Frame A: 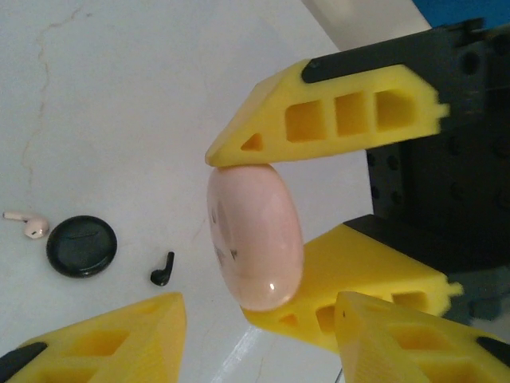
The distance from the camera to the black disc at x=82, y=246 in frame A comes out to 24.0 centimetres.
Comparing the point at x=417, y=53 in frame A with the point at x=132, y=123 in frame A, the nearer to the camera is the point at x=417, y=53 in frame A.
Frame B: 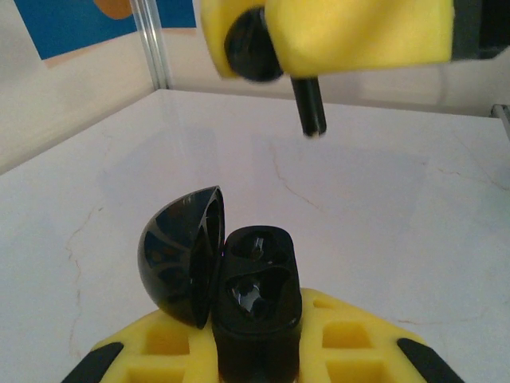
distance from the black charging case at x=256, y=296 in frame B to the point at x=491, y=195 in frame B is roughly 39.2 centimetres
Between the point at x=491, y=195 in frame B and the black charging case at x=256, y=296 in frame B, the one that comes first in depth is the black charging case at x=256, y=296 in frame B.
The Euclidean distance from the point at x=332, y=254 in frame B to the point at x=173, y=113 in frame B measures 46.0 centimetres.
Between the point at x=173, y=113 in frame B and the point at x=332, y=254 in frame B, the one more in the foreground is the point at x=332, y=254 in frame B.
